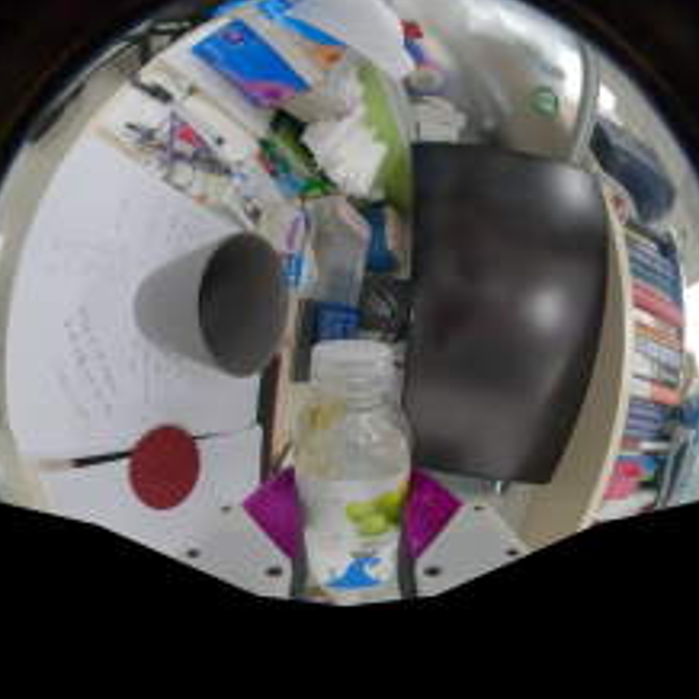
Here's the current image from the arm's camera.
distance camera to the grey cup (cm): 21
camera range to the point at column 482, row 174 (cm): 32
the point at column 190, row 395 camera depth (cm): 23
